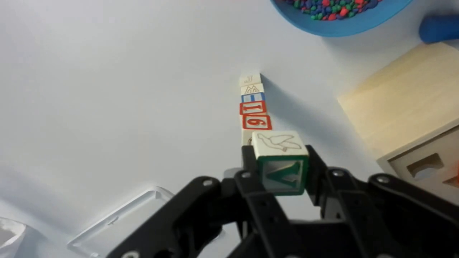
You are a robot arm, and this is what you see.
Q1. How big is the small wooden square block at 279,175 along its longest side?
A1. Roughly 4.0 cm

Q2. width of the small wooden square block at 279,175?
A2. Roughly 2.8 cm

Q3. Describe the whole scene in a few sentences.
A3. A black gripper holds a block with green and white faces above a white surface, close to a row of small blocks with printed markings. A blue bowl of small colorful pieces is at the top, and a light wooden box with cut-out openings is on the right. A clear plastic item lies at the lower left.

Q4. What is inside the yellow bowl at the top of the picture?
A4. The bowl is blue, not yellow, and it holds many small colorful pieces.

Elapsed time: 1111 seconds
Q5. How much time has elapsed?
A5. 1111 seconds

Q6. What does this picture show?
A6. A black robotic gripper is holding a decorated block near a line of other small blocks on a white surface.

